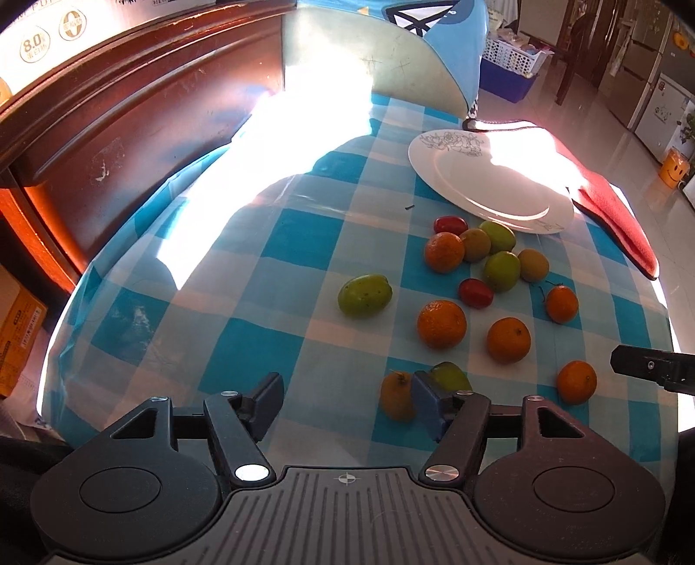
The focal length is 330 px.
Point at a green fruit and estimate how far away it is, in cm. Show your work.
Position in the image: (365, 295)
Edge pixels: (338, 303), (391, 289)
Apparent span = √((391 - 338)² + (303 - 289)²) = 55 px
Actual span ≈ 3.7 cm
Depth = focal length · actual span / apparent span = 330 · 3.7 / 55 = 22.2 cm
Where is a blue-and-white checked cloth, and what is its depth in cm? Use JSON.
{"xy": [216, 289], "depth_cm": 23.5}
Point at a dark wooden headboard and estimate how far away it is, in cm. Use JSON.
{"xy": [191, 61], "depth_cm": 23.7}
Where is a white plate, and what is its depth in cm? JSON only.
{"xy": [512, 179], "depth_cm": 34.2}
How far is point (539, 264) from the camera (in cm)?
24.2
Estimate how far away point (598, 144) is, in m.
1.363
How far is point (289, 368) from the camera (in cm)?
20.5
